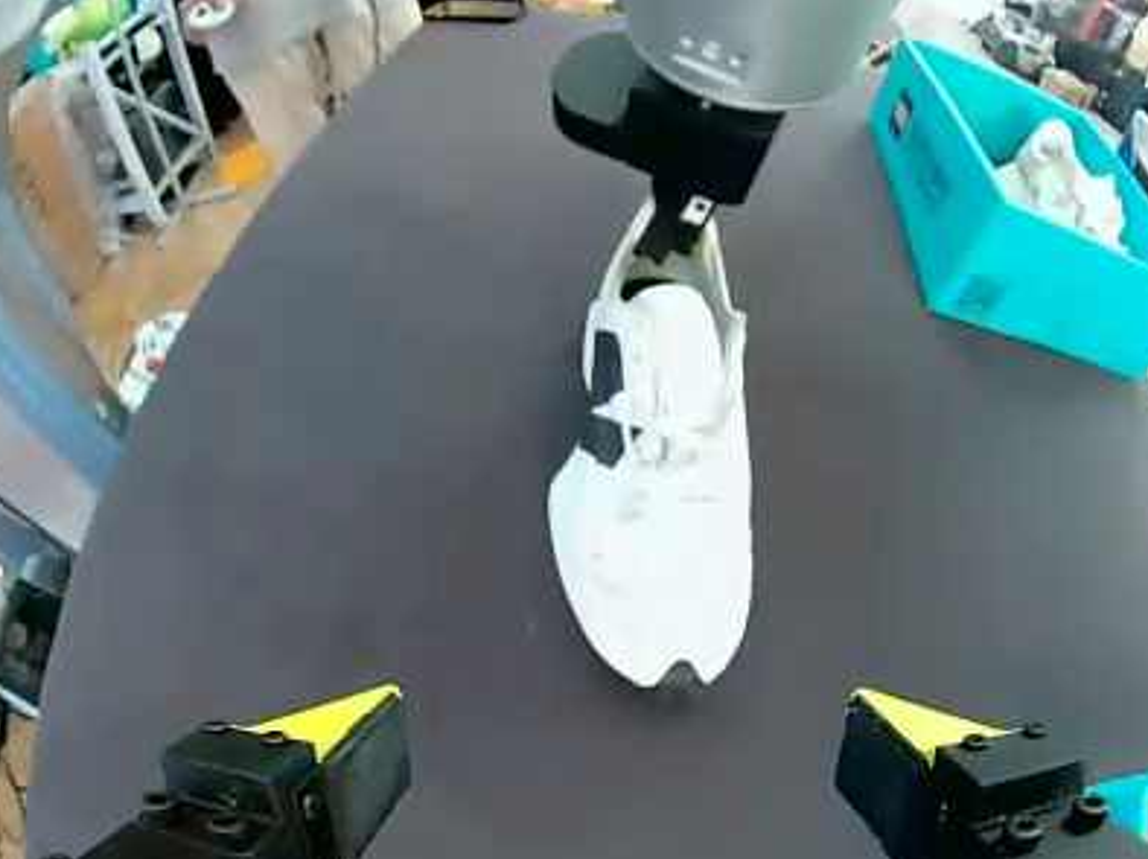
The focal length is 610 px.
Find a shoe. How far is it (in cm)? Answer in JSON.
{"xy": [654, 490], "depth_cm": 30.6}
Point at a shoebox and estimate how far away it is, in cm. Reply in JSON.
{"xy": [997, 269], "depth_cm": 43.0}
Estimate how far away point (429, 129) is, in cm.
55.6
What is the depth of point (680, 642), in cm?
28.9
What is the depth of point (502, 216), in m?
0.493
